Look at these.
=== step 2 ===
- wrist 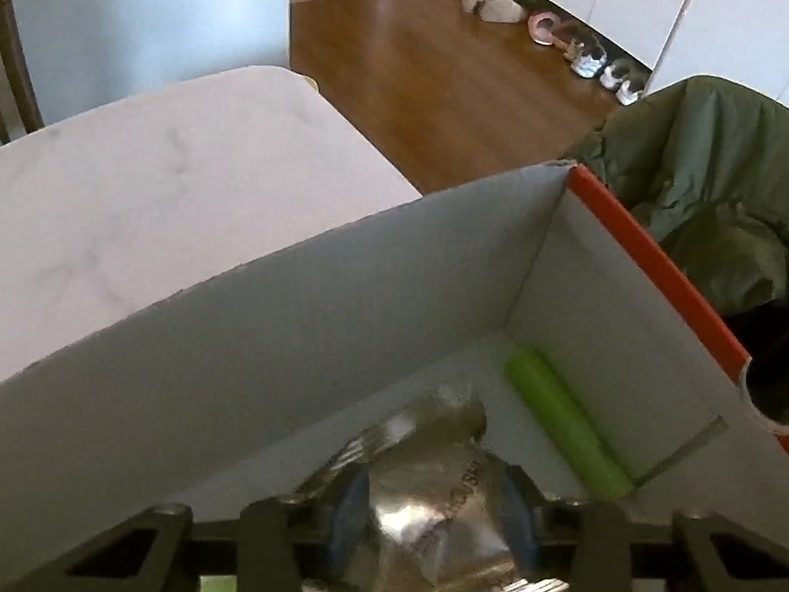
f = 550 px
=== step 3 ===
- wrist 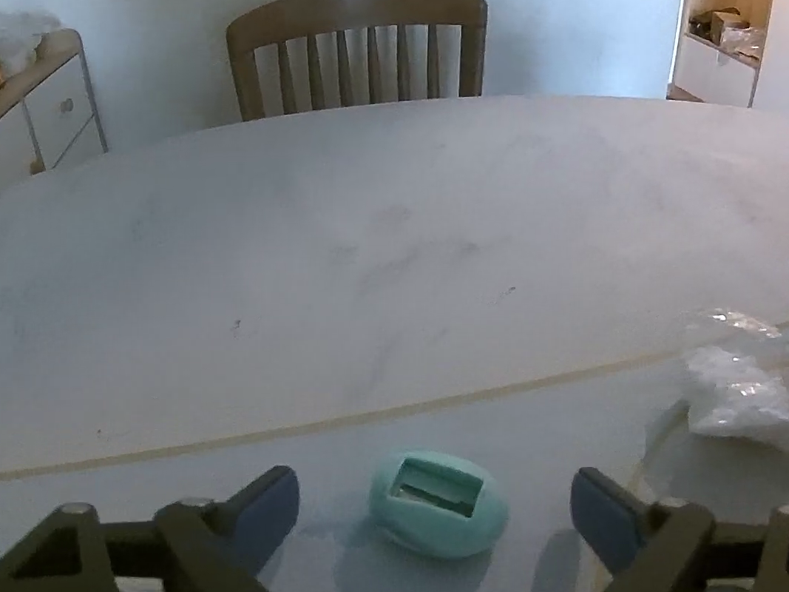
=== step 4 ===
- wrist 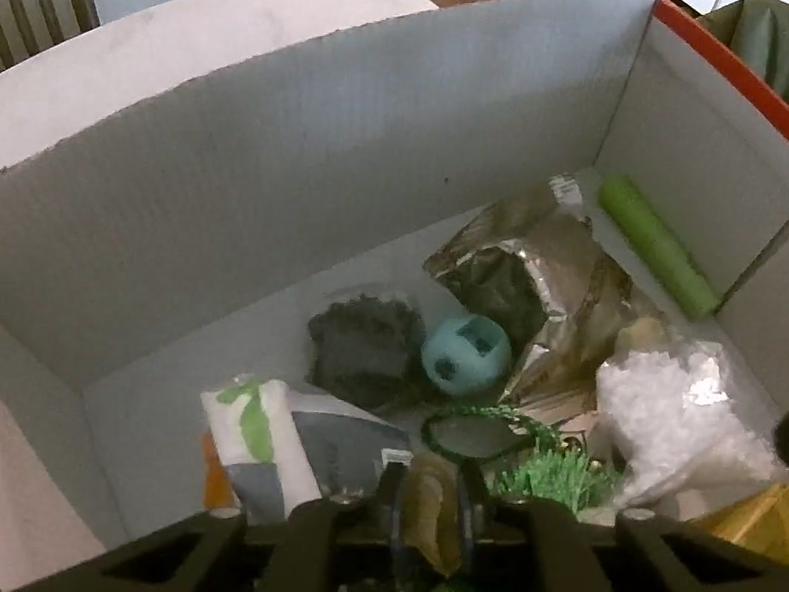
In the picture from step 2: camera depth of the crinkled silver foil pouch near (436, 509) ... 19.2 centimeters.
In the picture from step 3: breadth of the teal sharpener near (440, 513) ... 3.9 centimeters.
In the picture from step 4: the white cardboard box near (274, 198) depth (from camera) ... 18.2 centimeters.
